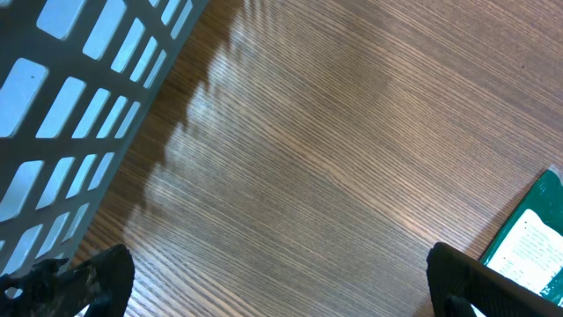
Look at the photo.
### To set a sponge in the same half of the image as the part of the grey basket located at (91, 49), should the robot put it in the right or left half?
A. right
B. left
B. left

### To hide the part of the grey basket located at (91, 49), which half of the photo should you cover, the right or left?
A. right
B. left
B. left

